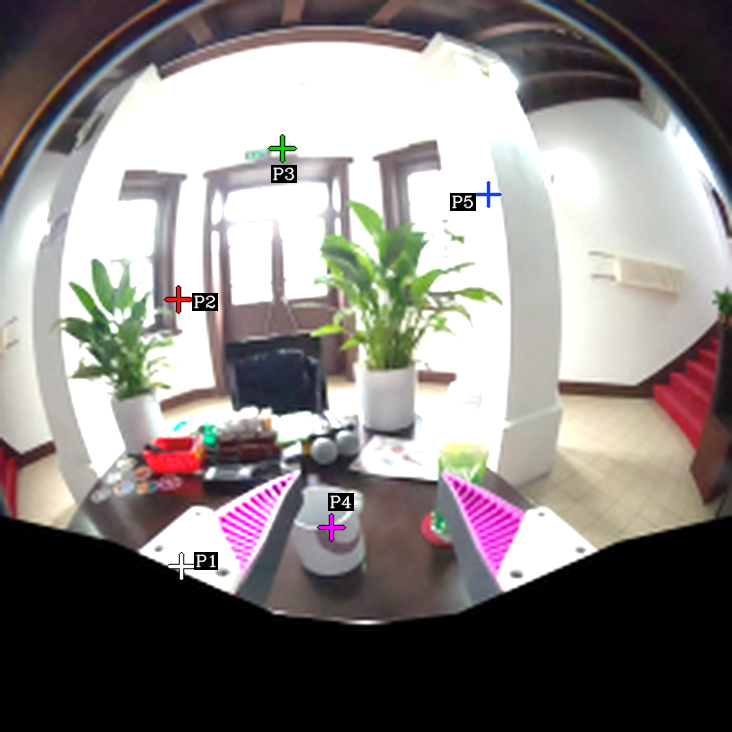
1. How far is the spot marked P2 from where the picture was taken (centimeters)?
298.2 centimeters.
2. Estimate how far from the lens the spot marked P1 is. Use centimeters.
5.3 centimeters.
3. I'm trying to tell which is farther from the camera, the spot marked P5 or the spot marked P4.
The spot marked P5.
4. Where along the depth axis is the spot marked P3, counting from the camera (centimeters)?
279.2 centimeters.
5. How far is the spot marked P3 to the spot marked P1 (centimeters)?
411.2 centimeters.
